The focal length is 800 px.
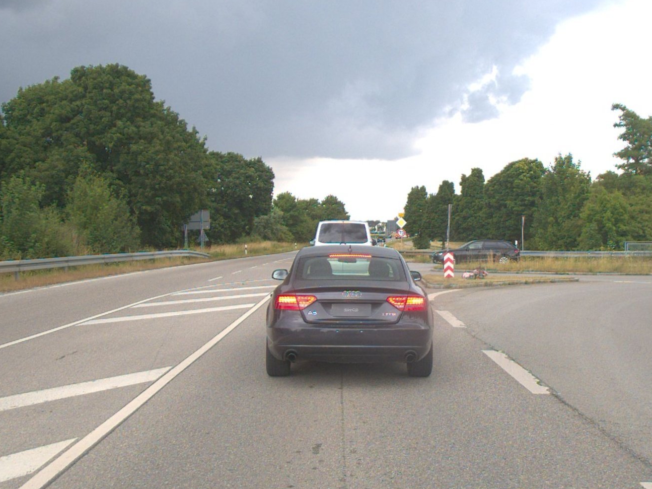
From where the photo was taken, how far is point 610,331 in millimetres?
13309

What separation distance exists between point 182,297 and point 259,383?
12061mm

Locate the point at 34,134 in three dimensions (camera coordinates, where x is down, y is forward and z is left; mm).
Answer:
(-6763, 52492, 18701)

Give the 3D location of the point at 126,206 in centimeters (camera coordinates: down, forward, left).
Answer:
(-223, 4929, 1208)

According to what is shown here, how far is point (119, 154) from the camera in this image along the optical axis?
53226 millimetres

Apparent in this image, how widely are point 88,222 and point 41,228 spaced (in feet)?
26.5

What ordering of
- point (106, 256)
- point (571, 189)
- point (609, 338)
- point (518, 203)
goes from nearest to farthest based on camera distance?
point (609, 338), point (106, 256), point (571, 189), point (518, 203)

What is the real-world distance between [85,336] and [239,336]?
91.8 inches

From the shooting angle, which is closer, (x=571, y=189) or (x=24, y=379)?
(x=24, y=379)

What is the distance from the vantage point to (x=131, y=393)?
25.9 feet

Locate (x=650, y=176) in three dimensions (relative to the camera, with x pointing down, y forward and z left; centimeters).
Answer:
(-428, 5240, -2167)

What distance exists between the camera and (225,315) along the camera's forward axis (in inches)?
611

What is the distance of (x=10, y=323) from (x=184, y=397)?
7.58 meters

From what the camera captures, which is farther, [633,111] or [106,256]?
[633,111]

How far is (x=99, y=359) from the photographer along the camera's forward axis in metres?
10.0

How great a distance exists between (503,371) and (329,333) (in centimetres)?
261

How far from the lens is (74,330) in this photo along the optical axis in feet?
43.2

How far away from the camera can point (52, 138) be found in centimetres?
5374

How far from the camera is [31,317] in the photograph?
602 inches

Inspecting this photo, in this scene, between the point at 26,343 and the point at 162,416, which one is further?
the point at 26,343

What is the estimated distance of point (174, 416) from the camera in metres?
6.92

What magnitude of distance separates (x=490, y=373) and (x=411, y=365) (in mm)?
1345

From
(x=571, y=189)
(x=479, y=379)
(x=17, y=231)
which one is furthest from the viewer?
(x=571, y=189)
